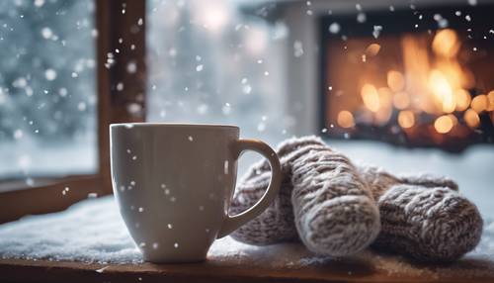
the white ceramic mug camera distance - 55 cm
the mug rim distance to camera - 55 cm
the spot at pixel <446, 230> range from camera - 55 cm
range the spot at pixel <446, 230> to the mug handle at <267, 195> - 12 cm
